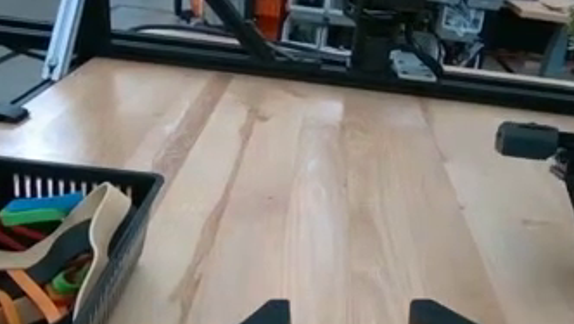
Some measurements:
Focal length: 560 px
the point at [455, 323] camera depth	8.9 centimeters
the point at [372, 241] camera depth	40.4 centimeters
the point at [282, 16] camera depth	252.3 centimeters
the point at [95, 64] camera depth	72.5 centimeters
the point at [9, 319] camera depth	26.7 centimeters
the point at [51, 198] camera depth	32.1 centimeters
